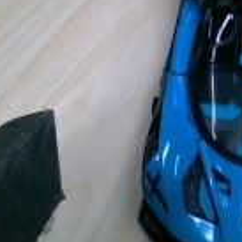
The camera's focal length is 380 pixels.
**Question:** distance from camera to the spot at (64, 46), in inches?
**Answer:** 7.1 inches

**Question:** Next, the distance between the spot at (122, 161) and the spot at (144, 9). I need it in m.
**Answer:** 0.078 metres

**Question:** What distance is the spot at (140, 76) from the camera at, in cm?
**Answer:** 16.7 centimetres

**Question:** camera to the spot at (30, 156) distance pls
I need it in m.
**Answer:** 0.085 metres

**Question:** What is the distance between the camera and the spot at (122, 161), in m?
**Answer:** 0.150 metres

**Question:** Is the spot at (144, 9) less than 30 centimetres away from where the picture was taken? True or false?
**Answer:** true

